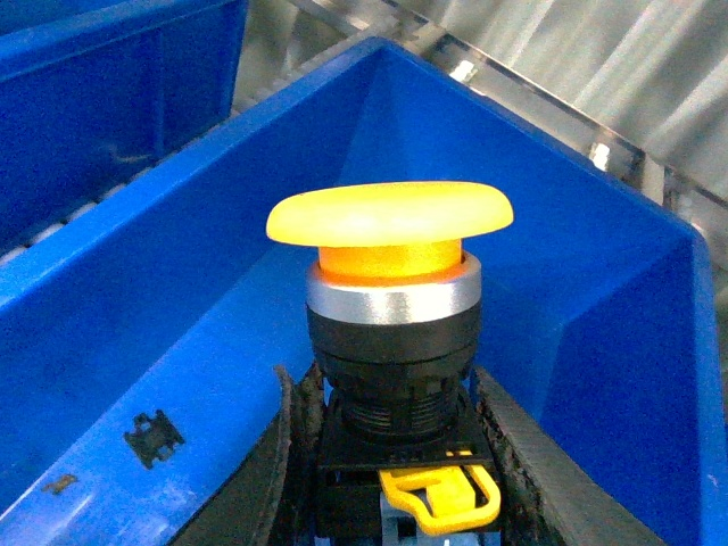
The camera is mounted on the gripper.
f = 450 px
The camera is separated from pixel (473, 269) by 3.0 inches.
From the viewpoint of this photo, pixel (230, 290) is 15.4 inches away.
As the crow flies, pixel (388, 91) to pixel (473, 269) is 16.2 inches.
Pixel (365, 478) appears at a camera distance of 2.9 inches.
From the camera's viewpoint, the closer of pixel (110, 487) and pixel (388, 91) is pixel (110, 487).
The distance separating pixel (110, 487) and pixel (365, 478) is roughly 10.7 inches.
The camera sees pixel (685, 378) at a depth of 11.6 inches.
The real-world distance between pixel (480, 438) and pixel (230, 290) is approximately 13.4 inches.
